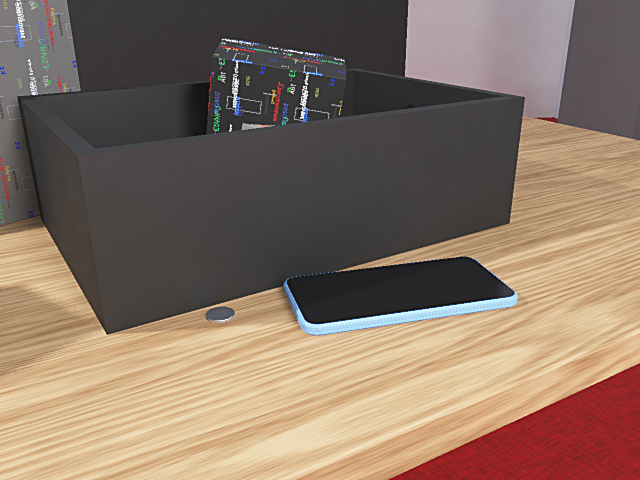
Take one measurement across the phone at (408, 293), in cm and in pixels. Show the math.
Actual span ≈ 15.8 cm
Opposite edges: (292, 308), (502, 281)
Span in pixels = √((502 − 292)² + (308 − 281)²) = 212 px
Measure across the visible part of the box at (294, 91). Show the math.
Actual span ≈ 12.1 cm
Opposite edges: (210, 85), (343, 95)
Span in pixels = √((343 − 210)² + (95 − 85)²) = 133 px
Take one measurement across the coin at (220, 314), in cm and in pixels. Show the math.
Actual span ≈ 2.0 cm
Opposite edges: (205, 314), (234, 314)
Span in pixels = 234 − 205 = 29 px
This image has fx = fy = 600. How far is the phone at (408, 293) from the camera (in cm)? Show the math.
Depth = focal length × actual span ÷ span in pixels = 600 × 15.8 ÷ 212 = 44.7 cm
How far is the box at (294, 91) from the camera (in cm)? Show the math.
Depth = focal length × actual span ÷ span in pixels = 600 × 12.1 ÷ 133 = 54.6 cm
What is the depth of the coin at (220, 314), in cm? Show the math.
Depth = focal length × actual span ÷ span in pixels = 600 × 2.0 ÷ 29 = 41.4 cm
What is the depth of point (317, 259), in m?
0.469
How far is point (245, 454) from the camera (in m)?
0.293
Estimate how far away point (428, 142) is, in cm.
49.2
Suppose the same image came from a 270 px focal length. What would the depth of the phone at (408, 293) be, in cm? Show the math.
Depth = focal length × actual span ÷ span in pixels = 270 × 15.8 ÷ 212 = 20.1 cm
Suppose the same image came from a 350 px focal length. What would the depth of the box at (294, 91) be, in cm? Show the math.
Depth = focal length × actual span ÷ span in pixels = 350 × 12.1 ÷ 133 = 31.8 cm
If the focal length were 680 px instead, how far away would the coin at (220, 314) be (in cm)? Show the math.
Depth = focal length × actual span ÷ span in pixels = 680 × 2.0 ÷ 29 = 46.9 cm
